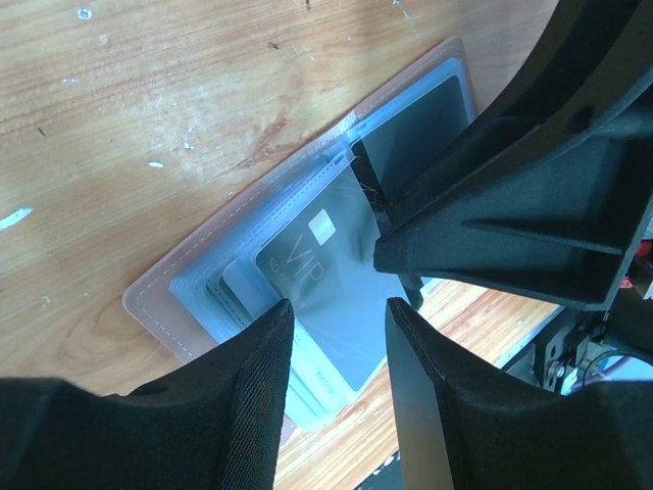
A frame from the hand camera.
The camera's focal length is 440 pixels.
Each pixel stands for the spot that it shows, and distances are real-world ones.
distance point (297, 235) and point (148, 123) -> Around 2.4in.
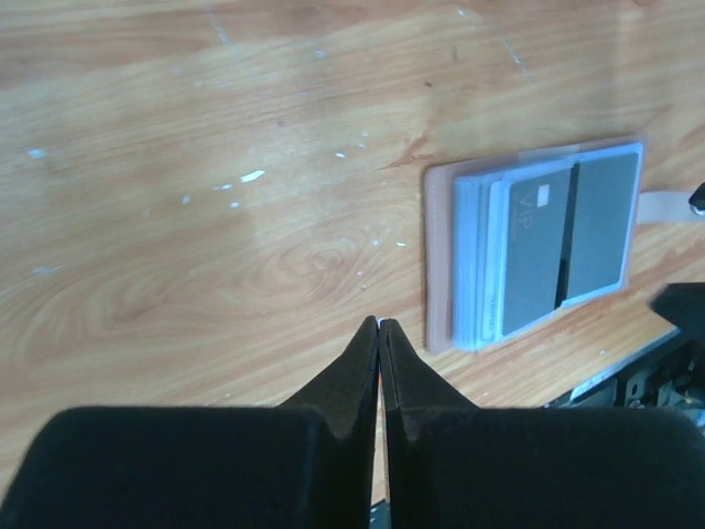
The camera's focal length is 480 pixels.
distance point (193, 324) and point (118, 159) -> Around 2.8in.
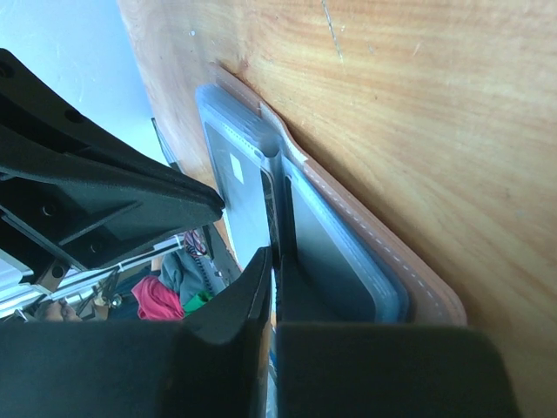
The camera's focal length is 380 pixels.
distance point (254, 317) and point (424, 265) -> Around 1.5in.
